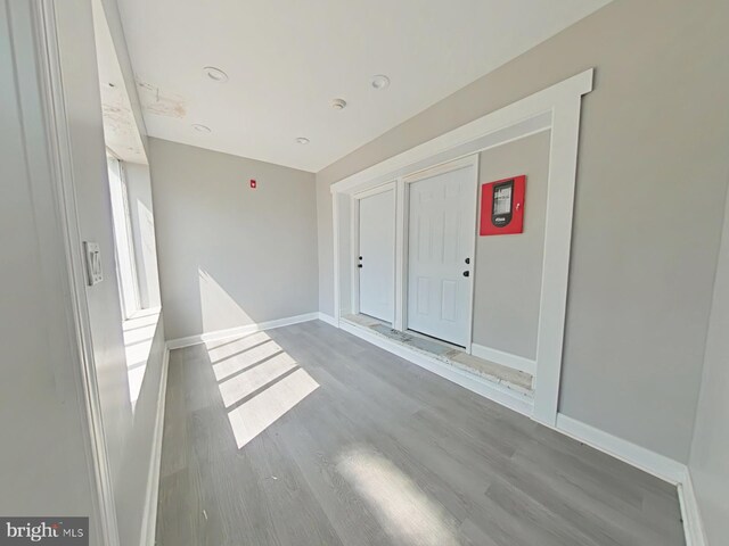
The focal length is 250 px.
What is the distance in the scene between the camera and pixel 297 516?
1195mm

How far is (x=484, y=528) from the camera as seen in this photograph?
3.75 feet

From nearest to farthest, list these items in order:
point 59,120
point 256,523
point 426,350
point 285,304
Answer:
point 59,120
point 256,523
point 426,350
point 285,304

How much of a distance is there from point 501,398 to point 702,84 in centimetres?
215

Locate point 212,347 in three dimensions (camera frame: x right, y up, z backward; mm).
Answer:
(-1945, -955, -3236)

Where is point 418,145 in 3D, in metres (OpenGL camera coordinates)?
(0.54, 1.29, -2.54)

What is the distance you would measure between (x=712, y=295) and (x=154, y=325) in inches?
141

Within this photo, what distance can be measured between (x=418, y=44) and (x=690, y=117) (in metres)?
1.55

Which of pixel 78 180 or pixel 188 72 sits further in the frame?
pixel 188 72

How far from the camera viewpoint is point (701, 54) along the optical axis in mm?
1209

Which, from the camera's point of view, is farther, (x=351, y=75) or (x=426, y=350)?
(x=426, y=350)

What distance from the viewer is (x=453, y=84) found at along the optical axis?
2.10 metres

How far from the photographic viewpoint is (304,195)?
13.5 feet

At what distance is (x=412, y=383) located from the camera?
7.67ft

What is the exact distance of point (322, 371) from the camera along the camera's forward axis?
2582mm

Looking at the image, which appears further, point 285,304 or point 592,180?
point 285,304

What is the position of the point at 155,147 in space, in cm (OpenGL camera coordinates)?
(-242, 145, -292)

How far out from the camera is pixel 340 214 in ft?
12.6

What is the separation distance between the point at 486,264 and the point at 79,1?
270cm

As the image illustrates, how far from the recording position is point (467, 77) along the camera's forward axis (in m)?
2.02

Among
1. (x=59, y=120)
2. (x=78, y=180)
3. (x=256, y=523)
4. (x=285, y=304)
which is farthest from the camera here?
(x=285, y=304)

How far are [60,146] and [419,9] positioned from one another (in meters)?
1.86

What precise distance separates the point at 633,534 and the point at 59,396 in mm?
2135
